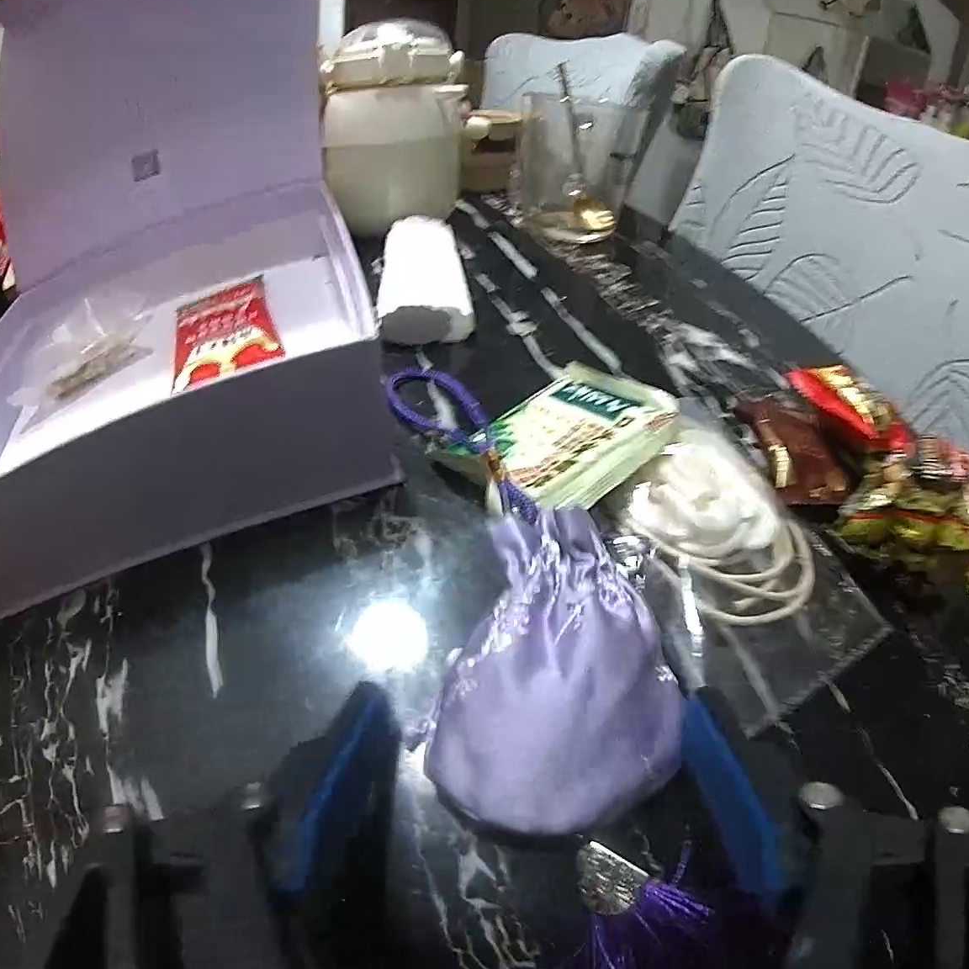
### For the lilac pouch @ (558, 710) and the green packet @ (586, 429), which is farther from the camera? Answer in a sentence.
That would be the green packet.

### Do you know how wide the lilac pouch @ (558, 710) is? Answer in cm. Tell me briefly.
Roughly 5.1 cm.

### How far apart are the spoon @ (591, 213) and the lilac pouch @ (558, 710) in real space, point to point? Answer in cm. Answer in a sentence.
I get 33.6 cm.

